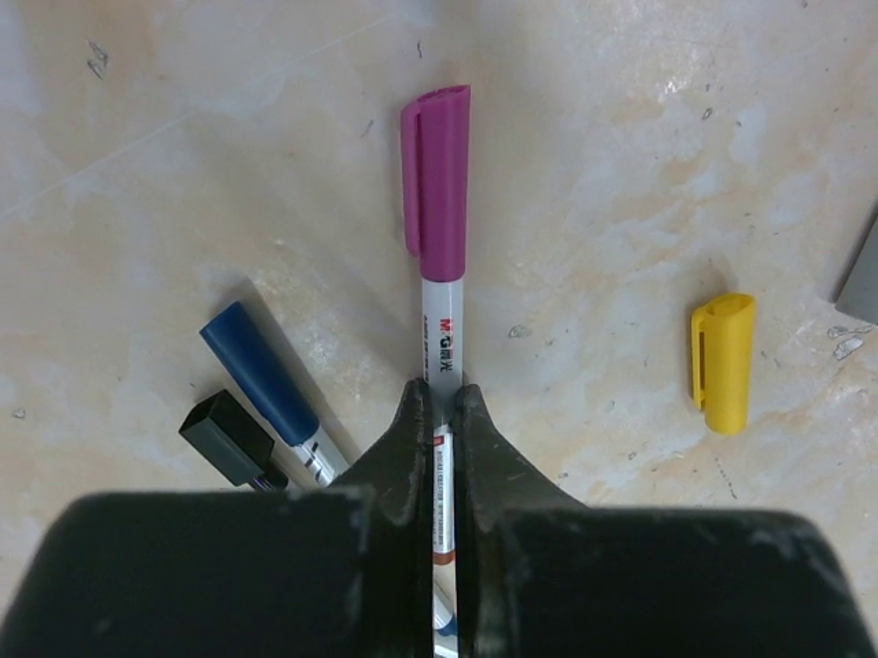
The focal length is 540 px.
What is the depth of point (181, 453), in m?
0.159
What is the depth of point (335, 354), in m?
0.145
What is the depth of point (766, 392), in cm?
15.8
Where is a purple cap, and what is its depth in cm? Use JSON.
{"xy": [436, 117], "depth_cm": 10.7}
